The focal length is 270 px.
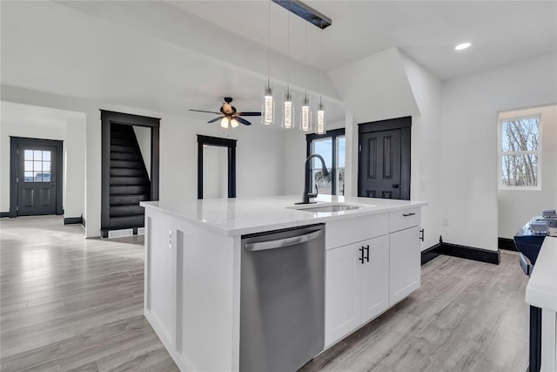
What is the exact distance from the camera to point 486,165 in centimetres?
381

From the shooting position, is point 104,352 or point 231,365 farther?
point 104,352

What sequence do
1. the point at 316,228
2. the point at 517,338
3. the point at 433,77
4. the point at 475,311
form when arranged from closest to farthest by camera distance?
the point at 316,228, the point at 517,338, the point at 475,311, the point at 433,77

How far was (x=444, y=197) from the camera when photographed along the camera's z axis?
422cm

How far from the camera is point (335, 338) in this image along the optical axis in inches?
65.6

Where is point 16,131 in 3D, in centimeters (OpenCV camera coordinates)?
(-705, -145, 714)

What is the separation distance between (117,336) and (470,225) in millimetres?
4531

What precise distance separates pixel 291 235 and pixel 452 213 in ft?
12.5

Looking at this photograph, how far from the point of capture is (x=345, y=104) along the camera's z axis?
4391 millimetres

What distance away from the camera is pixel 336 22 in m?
2.70

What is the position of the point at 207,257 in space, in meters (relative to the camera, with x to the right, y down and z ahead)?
(-0.35, 0.35, 1.32)

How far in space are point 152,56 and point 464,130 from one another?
447 cm

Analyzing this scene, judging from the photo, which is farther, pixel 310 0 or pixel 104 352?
pixel 310 0

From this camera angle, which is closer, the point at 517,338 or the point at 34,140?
the point at 517,338

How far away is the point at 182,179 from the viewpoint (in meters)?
5.89

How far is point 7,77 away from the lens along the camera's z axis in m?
3.74

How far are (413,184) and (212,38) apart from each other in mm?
3200

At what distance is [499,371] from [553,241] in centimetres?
103

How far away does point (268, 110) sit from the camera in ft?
7.87

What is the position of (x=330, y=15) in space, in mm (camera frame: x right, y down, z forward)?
(502, -1653, 2578)

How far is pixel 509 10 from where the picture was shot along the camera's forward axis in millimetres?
2523

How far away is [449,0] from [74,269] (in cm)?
491

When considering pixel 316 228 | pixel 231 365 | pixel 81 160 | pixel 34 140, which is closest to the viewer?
pixel 231 365
